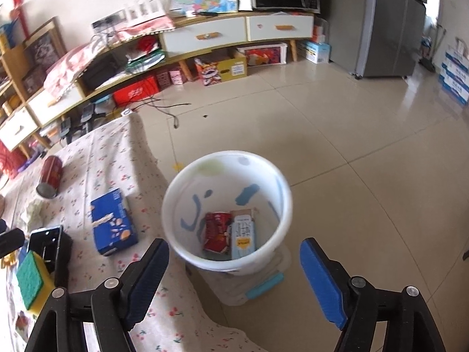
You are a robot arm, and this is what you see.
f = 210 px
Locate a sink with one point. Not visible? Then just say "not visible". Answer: not visible
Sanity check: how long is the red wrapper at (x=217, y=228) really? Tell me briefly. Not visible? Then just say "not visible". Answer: Around 0.085 m long.
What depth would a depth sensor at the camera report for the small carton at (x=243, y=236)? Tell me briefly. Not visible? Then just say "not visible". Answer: About 0.397 m from the camera.
